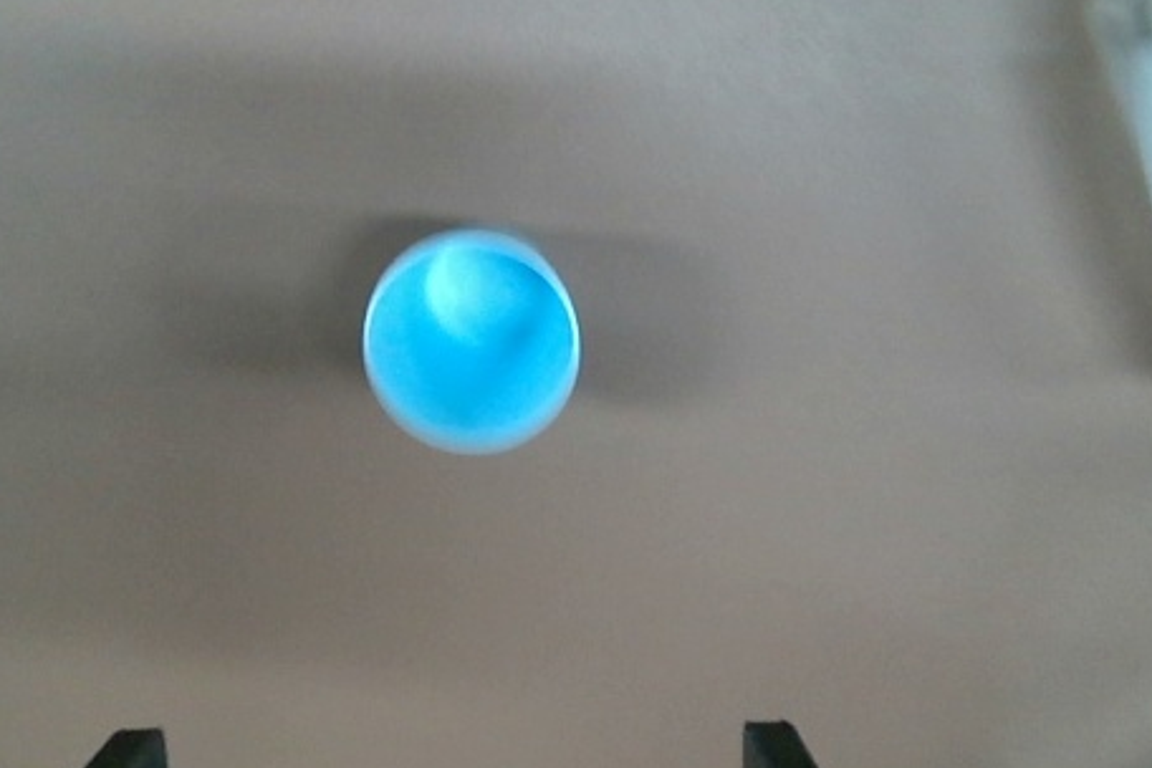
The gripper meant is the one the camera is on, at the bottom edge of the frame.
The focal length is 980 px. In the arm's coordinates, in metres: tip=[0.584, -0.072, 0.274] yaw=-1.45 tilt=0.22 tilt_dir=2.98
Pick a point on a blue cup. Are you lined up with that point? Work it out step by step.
Blue cup: pixel (471, 337)
Spot straight below the gripper: (527, 329)
Gap right in the picture ≈ -0.025 m
Gap up in the picture ≈ -0.007 m
Picture right, in the arm's axes = (cos(yaw), sin(yaw)) = (cos(-1.45), sin(-1.45)) = (0.121, -0.993)
Picture up, in the arm's axes = (-sin(yaw), cos(yaw)) = (0.993, 0.121)
Move = gap right × picture right + gap up × picture up = -0.025 × (0.121, -0.993) + (-0.007) × (0.993, 0.121) = (-0.010, 0.024) m
Goal = tip + move = (0.584, -0.072) + (-0.010, 0.024) = (0.574, -0.048) m
Distance to move = √((-0.010)² + 0.024²) = 0.026 m
Lined up (within 0.02 m)? 0.026 ≥ 0.02, so no
